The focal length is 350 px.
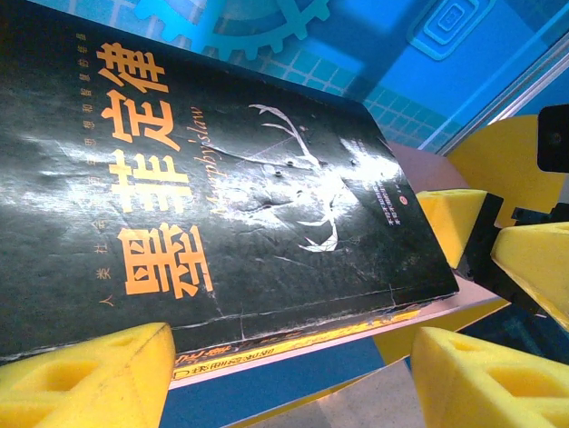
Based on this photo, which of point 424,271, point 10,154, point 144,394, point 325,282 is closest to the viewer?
point 144,394

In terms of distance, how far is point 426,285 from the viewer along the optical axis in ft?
0.60

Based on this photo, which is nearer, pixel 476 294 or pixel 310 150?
pixel 310 150

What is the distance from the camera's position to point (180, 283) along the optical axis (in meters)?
0.11

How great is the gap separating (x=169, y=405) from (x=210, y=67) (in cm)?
33.6

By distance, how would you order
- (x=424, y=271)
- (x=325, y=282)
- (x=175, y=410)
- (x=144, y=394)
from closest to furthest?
1. (x=144, y=394)
2. (x=325, y=282)
3. (x=424, y=271)
4. (x=175, y=410)

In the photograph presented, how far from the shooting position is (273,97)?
0.20 m

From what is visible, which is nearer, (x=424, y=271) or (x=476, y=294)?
(x=424, y=271)

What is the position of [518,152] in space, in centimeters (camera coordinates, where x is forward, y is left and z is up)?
(42.1, -28.3, 7.5)

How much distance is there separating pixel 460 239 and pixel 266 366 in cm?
30.4

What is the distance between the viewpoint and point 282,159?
0.562ft

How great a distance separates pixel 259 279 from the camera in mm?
126

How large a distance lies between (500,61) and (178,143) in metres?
0.69

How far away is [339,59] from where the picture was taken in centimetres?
51.3

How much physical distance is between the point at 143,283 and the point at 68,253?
0.069 feet

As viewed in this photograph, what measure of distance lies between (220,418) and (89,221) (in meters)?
0.35

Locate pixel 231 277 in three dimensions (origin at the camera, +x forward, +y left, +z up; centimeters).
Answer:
(12.0, 1.8, -2.2)

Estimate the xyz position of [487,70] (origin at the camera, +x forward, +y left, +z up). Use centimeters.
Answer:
(63.2, -36.8, 26.0)

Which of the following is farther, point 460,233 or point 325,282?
point 460,233

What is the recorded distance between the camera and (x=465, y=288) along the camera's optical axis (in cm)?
28.6

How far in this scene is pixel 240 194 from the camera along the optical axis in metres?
0.14

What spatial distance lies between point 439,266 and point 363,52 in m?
0.42

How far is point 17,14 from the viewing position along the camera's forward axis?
0.13 meters
